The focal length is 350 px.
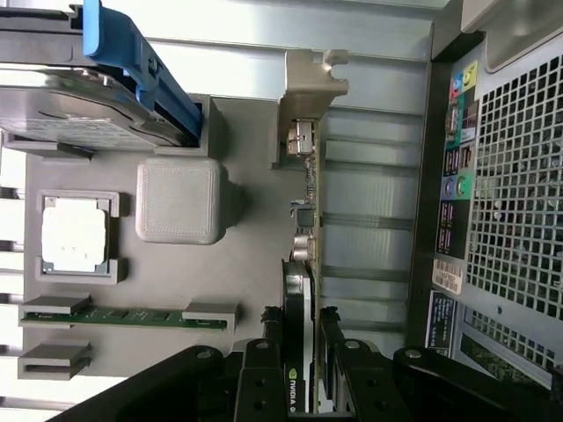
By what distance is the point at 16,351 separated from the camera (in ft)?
0.87

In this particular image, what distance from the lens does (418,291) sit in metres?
0.25

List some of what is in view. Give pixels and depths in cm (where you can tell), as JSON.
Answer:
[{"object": "ribbed metal counter", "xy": [369, 43], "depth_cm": 25.4}, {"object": "green memory stick", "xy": [123, 316], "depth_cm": 23.9}, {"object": "plain grey block", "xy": [179, 200], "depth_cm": 11.2}, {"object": "hard drive", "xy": [78, 97], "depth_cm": 11.7}, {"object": "gpu", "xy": [310, 201]}, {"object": "square silver chip", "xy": [75, 234], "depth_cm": 23.8}]

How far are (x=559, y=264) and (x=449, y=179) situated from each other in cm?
10.4

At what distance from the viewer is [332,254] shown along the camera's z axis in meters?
0.26

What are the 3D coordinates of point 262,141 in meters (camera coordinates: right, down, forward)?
(-0.013, -0.054, 0.252)

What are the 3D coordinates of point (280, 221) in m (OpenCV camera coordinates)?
(0.000, 0.004, 0.254)

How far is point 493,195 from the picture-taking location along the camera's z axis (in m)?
0.18

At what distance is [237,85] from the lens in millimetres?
255

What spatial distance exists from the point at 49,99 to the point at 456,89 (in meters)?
0.23

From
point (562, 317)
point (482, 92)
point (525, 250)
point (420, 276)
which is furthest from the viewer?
point (420, 276)

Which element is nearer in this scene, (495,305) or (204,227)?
(204,227)

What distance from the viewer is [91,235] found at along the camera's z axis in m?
0.24

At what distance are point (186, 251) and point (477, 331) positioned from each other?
203 millimetres

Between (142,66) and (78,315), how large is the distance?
19.2 centimetres

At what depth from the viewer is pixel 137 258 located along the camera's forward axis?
0.831 feet

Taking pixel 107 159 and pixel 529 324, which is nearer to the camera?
pixel 529 324

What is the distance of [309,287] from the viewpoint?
14.4 cm
